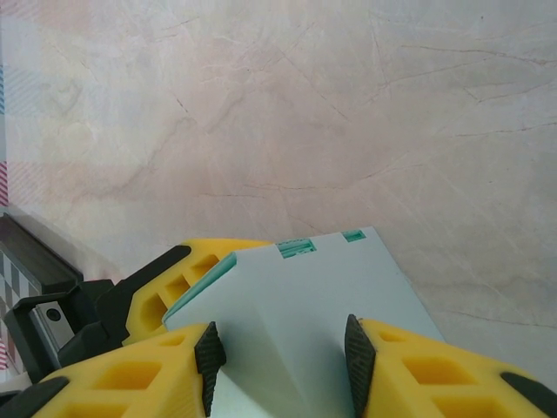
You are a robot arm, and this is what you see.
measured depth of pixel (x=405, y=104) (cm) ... 15.5
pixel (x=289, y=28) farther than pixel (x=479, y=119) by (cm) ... 5.6
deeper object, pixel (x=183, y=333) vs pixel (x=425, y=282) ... pixel (x=425, y=282)
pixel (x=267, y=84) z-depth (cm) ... 20.6
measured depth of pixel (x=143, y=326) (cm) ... 11.9
